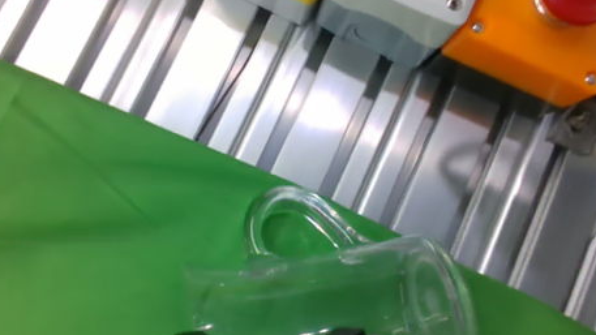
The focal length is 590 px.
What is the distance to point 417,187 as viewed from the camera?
0.353m

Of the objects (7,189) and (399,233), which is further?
(399,233)

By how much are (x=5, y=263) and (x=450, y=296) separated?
0.780 feet

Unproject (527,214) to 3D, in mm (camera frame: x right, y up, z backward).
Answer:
(138, -28, -359)

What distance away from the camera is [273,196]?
333mm

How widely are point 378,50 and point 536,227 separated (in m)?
0.142

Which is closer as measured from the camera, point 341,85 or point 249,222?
point 249,222

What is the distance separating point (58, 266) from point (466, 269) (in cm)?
23.0

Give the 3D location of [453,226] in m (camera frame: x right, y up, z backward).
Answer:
(0.092, -0.035, -0.352)

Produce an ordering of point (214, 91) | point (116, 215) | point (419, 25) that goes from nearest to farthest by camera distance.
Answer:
point (419, 25) → point (116, 215) → point (214, 91)

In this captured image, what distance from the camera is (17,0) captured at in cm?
33.9

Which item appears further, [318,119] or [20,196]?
[318,119]

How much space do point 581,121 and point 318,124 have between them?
0.158 m

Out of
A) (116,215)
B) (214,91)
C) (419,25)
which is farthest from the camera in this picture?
(214,91)

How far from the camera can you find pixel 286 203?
1.096ft

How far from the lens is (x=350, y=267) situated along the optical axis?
0.321 meters

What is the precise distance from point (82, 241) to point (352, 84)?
18.0cm

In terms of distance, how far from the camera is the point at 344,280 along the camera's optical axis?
1.048 ft

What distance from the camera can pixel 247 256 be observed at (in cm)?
33.1

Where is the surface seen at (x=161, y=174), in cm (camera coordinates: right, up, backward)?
(-7.7, -0.4, -32.9)

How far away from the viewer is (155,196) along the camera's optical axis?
0.328 meters

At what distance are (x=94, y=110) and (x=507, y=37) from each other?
22.1cm

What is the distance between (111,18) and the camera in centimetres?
34.4
